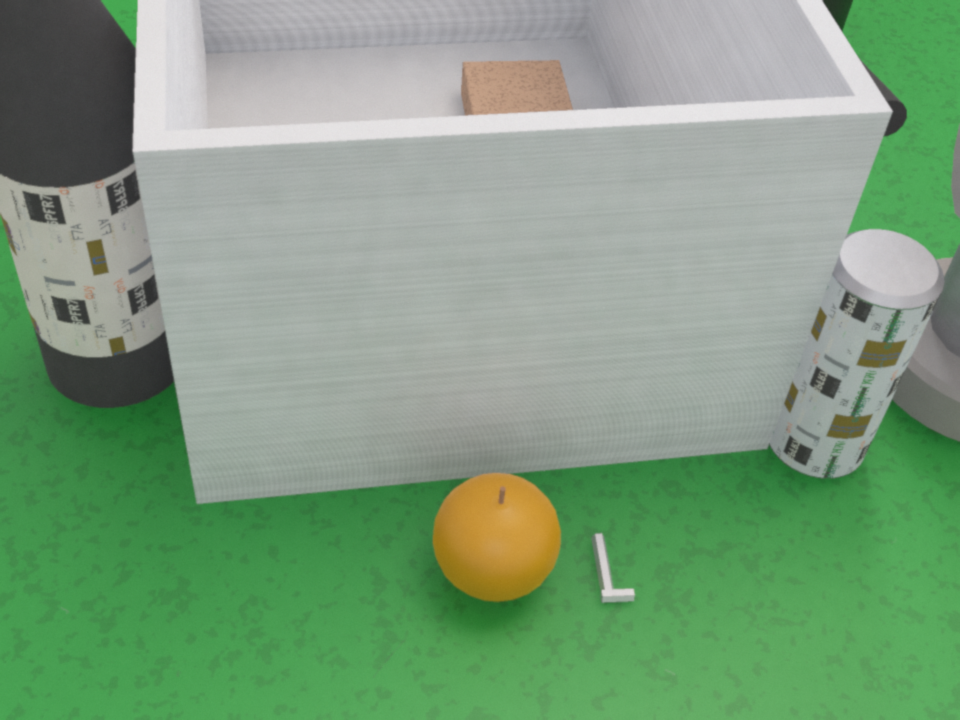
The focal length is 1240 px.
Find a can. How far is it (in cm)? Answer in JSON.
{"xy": [856, 352], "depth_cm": 58.0}
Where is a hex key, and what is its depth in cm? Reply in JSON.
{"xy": [606, 574], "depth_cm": 59.8}
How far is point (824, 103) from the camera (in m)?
0.50
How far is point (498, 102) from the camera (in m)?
0.81
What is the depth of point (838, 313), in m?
0.57
